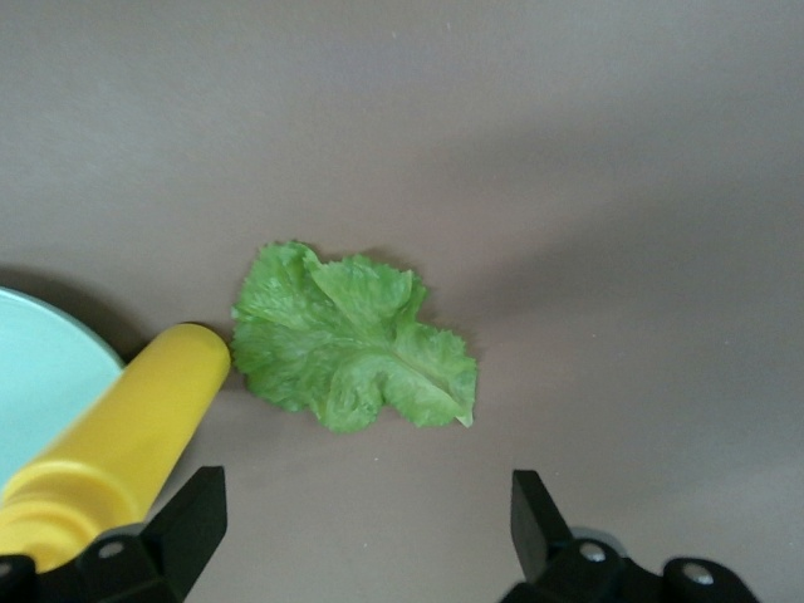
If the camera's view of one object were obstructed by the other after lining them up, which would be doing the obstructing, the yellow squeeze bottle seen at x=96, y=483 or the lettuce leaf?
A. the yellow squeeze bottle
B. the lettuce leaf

A

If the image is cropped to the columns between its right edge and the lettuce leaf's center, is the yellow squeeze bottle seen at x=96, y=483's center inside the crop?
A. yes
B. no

B

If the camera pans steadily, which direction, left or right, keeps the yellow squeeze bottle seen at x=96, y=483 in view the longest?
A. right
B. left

B

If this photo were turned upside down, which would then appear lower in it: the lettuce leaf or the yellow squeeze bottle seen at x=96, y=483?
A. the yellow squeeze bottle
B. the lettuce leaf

B

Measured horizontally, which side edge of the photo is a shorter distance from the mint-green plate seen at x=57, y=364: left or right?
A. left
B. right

A

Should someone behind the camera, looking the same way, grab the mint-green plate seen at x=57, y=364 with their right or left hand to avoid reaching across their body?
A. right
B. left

B

